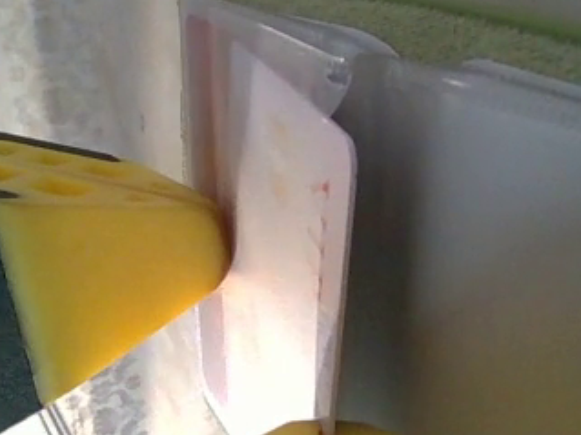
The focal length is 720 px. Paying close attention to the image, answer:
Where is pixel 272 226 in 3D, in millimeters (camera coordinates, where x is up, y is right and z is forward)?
(-1, -3, 123)

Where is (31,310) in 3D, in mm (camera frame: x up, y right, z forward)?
(-15, -41, 116)

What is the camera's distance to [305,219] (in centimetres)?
11.0

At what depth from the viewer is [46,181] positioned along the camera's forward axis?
0.131 meters

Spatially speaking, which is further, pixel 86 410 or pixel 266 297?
pixel 86 410

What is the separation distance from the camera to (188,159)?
0.158 m

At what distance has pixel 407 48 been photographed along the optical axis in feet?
0.291

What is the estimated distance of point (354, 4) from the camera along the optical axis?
0.098 m

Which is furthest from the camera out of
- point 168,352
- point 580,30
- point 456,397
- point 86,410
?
point 86,410

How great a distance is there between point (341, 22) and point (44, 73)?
0.738 ft

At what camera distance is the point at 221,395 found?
0.171 metres

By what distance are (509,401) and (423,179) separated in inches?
1.12

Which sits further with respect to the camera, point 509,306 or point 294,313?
point 294,313

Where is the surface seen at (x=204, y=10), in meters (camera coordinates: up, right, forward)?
(0.039, -0.016, 0.135)

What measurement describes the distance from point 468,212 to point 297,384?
0.176 feet

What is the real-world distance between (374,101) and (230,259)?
58 mm

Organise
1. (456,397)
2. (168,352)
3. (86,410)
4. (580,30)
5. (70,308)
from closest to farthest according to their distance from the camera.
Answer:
(580,30)
(456,397)
(70,308)
(168,352)
(86,410)

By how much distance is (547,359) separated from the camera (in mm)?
77

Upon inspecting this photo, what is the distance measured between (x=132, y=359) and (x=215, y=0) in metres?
0.166

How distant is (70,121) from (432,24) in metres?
0.213

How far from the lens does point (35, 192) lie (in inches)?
4.78

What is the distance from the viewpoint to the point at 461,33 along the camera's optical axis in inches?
3.18
